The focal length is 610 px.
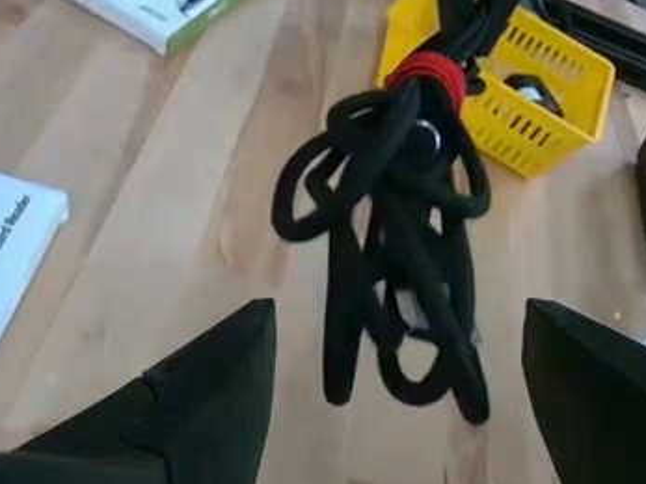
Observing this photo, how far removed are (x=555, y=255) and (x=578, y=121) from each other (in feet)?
0.335

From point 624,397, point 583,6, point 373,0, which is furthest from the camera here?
point 583,6

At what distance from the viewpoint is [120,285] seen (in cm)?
26.5

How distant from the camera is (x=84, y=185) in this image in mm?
290

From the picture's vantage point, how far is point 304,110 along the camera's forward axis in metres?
0.370

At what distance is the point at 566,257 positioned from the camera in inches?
14.50

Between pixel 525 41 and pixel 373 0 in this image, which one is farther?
pixel 373 0

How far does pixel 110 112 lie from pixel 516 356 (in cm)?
24.6

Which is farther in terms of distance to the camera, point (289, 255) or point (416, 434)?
point (289, 255)

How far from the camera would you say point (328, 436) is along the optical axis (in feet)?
0.833

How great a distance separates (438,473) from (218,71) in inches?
10.03

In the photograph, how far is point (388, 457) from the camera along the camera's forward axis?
0.256m

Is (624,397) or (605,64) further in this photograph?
(605,64)

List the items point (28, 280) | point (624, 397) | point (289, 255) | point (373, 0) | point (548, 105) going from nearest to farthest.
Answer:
point (624, 397) < point (28, 280) < point (289, 255) < point (548, 105) < point (373, 0)

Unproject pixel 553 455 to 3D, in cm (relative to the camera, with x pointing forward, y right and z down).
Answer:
(9.3, 3.6, 3.3)

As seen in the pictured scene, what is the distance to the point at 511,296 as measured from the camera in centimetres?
33.4

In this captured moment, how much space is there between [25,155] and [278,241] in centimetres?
12.5

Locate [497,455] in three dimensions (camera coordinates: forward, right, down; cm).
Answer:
(27.3, 8.0, 9.7)

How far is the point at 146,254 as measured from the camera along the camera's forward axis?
0.278 metres

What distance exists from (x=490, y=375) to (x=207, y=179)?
0.570ft

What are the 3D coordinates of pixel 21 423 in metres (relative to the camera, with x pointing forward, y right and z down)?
(0.221, -0.107, 0.064)

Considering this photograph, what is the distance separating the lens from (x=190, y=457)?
0.066 m

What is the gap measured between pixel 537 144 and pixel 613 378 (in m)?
0.327
